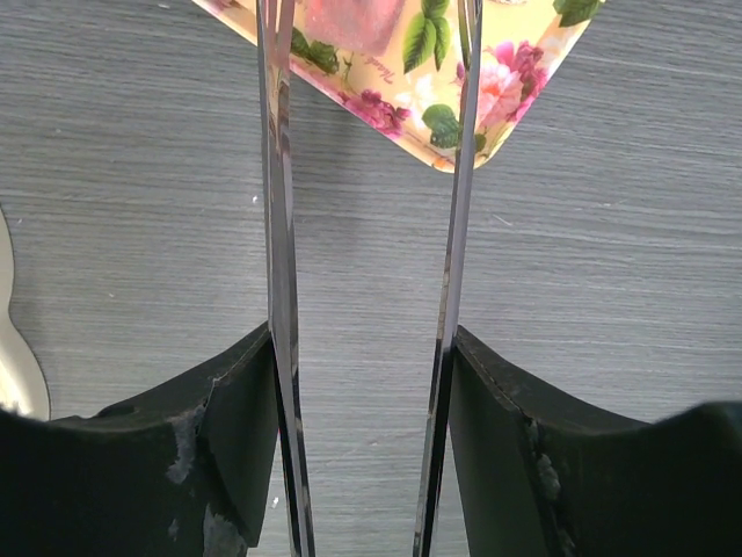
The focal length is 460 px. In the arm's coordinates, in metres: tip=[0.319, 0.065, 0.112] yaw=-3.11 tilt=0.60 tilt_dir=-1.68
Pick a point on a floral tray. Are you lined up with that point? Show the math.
Floral tray: at (402, 89)
Spot straight below the gripper: (350, 260)
Gap right in the image ≈ 0.026 m
Gap up in the image ≈ 0.084 m
Image right, in the arm's axes = (cos(yaw), sin(yaw)) = (cos(-3.11), sin(-3.11)) = (-1.000, -0.032)
Image up, in the arm's axes = (-sin(yaw), cos(yaw)) = (0.032, -1.000)
Move = gap right × image right + gap up × image up = 0.026 × (-1.000, -0.032) + 0.084 × (0.032, -1.000) = (-0.023, -0.085) m
Goal = tip + move = (0.319, 0.065) + (-0.023, -0.085) = (0.296, -0.020) m
Distance to move = √((-0.023)² + (-0.085)²) = 0.088 m
Lined up (within 0.02 m)? 0.088 ≥ 0.02, so no
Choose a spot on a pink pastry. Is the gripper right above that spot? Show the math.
Pink pastry: at (359, 26)
Spot straight below the gripper: (350, 260)
Gap right in the image ≈ 0.005 m
Gap up in the image ≈ 0.111 m
Image right, in the arm's axes = (cos(yaw), sin(yaw)) = (cos(-3.11), sin(-3.11)) = (-1.000, -0.032)
Image up, in the arm's axes = (-sin(yaw), cos(yaw)) = (0.032, -1.000)
Move = gap right × image right + gap up × image up = 0.005 × (-1.000, -0.032) + 0.111 × (0.032, -1.000) = (-0.001, -0.111) m
Goal = tip + move = (0.319, 0.065) + (-0.001, -0.111) = (0.318, -0.046) m
Distance to move = √((-0.001)² + (-0.111)²) = 0.111 m
Lined up (within 0.02 m)? 0.111 ≥ 0.02, so no
